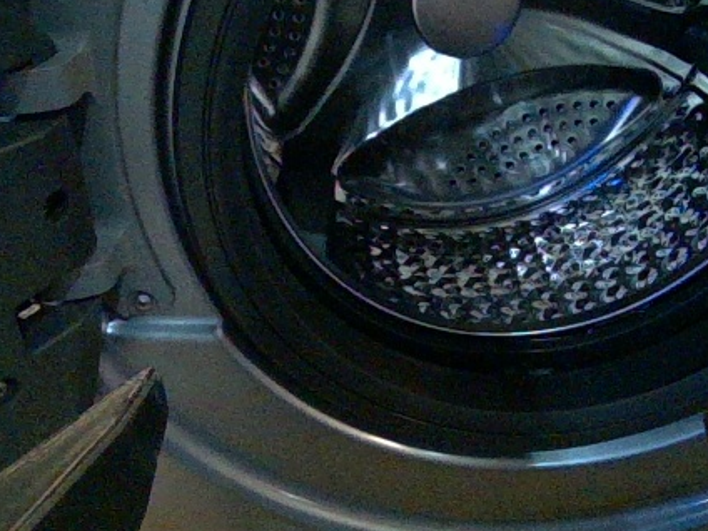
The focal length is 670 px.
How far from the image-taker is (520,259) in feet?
2.036

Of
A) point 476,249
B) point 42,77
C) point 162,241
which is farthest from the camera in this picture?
point 476,249

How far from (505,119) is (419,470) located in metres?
0.473

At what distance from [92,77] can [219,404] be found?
0.574ft

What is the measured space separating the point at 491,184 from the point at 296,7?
273 millimetres

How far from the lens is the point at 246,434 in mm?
361

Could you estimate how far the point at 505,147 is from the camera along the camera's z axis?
73.3 centimetres

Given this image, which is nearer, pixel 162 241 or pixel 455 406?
pixel 162 241

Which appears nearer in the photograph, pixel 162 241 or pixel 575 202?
pixel 162 241

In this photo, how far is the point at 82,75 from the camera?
0.247 metres

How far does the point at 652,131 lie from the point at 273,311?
1.866 feet

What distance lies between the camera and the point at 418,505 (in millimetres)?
397

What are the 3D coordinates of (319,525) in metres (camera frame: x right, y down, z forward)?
(-0.020, 0.152, 0.388)

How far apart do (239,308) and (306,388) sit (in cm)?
6.5

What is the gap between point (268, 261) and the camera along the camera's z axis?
1.076 feet

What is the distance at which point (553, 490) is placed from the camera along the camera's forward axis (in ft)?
1.297

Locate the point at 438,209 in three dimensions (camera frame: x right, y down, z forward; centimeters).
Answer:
(8.9, -5.9, 70.5)

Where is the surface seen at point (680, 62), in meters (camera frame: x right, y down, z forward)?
(0.349, -0.217, 0.702)

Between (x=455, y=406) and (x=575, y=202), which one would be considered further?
(x=575, y=202)

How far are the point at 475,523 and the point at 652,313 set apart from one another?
0.571 feet

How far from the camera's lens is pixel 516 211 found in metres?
0.692

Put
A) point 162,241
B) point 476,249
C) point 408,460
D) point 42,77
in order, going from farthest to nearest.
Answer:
1. point 476,249
2. point 408,460
3. point 162,241
4. point 42,77

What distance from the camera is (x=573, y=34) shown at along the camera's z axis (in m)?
0.696
